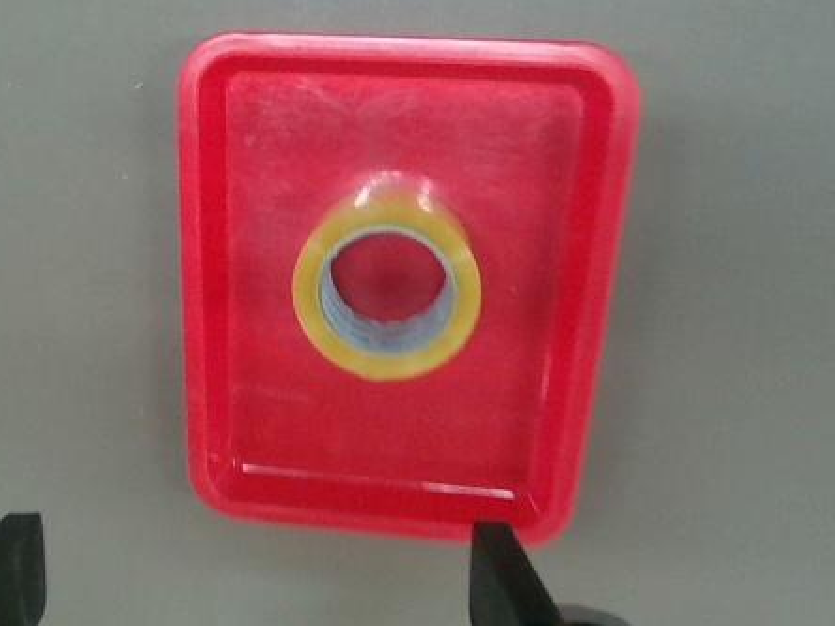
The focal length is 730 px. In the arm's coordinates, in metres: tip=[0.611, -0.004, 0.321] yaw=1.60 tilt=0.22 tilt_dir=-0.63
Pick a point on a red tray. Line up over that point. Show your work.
Red tray: at (506, 132)
Spot straight below the gripper: (353, 240)
Offset right in the picture ≈ 0.090 m
Offset up in the picture ≈ 0.058 m
Picture right, in the arm's axes = (cos(yaw), sin(yaw)) = (cos(1.60), sin(1.60)) = (-0.029, 1.000)
Picture up, in the arm's axes = (-sin(yaw), cos(yaw)) = (-1.000, -0.029)
Move = offset right × picture right + offset up × picture up = 0.090 × (-0.029, 1.000) + 0.058 × (-1.000, -0.029) = (-0.061, 0.088) m
Target = tip + move = (0.611, -0.004) + (-0.061, 0.088) = (0.550, 0.084) m
Length of the move = √((-0.061)² + 0.088²) = 0.107 m
Lined up before moving (within 0.02 m)? 0.107 ≥ 0.02, so no
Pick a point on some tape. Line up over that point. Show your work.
Tape: at (407, 348)
Spot straight below the gripper: (353, 240)
Offset right in the picture ≈ 0.033 m
Offset up in the picture ≈ -0.069 m
Picture right, in the arm's axes = (cos(yaw), sin(yaw)) = (cos(1.60), sin(1.60)) = (-0.029, 1.000)
Picture up, in the arm's axes = (-sin(yaw), cos(yaw)) = (-1.000, -0.029)
Move = offset right × picture right + offset up × picture up = 0.033 × (-0.029, 1.000) + (-0.069) × (-1.000, -0.029) = (0.068, 0.035) m
Target = tip + move = (0.611, -0.004) + (0.068, 0.035) = (0.679, 0.031) m
Length of the move = √(0.068² + 0.035²) = 0.076 m
Lined up before moving (within 0.02 m)? 0.076 ≥ 0.02, so no
